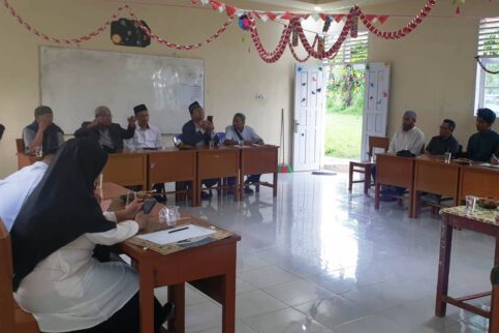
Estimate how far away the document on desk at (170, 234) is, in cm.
240.4
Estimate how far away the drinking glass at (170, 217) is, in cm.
263.9
